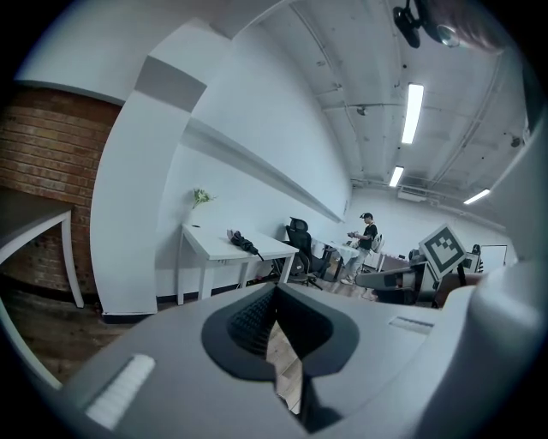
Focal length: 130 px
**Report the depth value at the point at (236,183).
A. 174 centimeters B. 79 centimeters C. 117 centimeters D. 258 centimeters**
C. 117 centimeters

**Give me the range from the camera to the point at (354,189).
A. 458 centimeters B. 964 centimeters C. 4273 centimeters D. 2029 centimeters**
A. 458 centimeters

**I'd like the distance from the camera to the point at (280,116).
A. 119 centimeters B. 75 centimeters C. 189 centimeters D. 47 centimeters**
A. 119 centimeters

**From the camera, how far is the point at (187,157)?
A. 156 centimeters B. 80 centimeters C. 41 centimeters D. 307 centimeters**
B. 80 centimeters

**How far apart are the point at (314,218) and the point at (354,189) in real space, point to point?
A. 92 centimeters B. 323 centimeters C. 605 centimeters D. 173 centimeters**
B. 323 centimeters

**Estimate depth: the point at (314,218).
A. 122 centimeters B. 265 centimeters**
B. 265 centimeters

